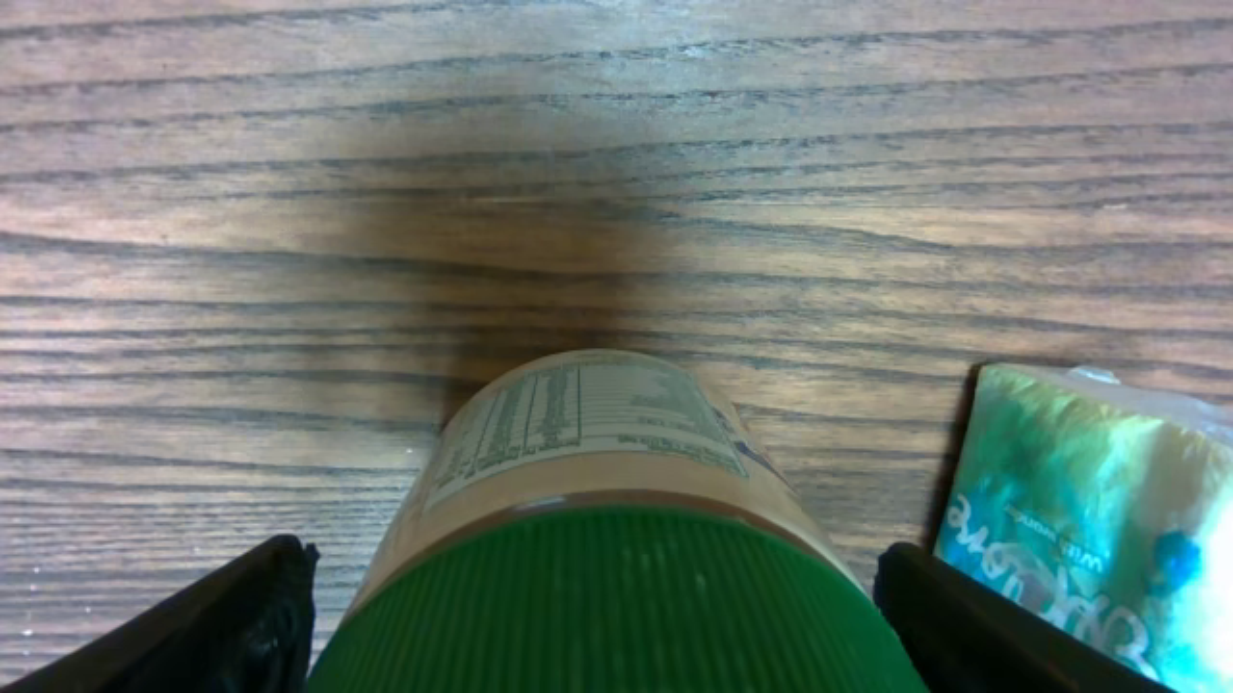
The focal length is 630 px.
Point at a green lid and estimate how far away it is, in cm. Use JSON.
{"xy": [623, 597], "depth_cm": 4.9}
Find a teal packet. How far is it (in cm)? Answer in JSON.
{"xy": [1089, 509], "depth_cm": 9.6}
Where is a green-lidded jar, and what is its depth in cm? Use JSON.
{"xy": [605, 559], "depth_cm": 5.2}
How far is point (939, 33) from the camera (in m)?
0.109
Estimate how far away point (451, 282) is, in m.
0.114
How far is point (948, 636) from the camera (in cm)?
7.6
